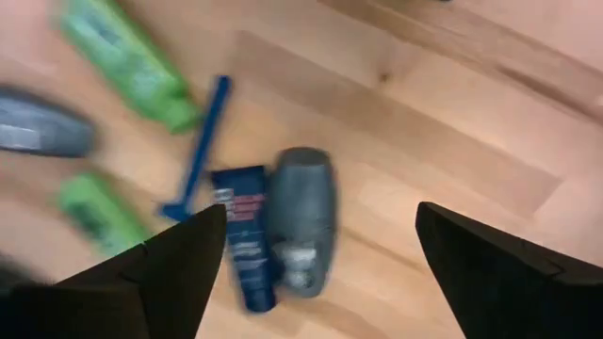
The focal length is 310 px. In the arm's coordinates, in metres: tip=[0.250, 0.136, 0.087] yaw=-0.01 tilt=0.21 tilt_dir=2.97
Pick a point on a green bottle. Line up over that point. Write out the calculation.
Green bottle: at (107, 37)
Where the gripper would land: (347, 149)
Offset right in the image ~ -0.141 m
Offset up in the image ~ 0.069 m
Image right, in the arm's axes = (cos(yaw), sin(yaw)) = (cos(-0.01), sin(-0.01)) = (1.000, -0.010)
Image up, in the arm's axes = (-sin(yaw), cos(yaw)) = (0.010, 1.000)
Move = offset right * image right + offset up * image up = -0.141 * (1.000, -0.010) + 0.069 * (0.010, 1.000) = (-0.140, 0.070) m
New position = tip + move = (0.250, 0.136) + (-0.140, 0.070) = (0.110, 0.206) m
Length of the move = sqrt((-0.140)**2 + 0.070**2) = 0.157 m
Lined up before the move (within 0.02 m)? 0.157 >= 0.02, so no
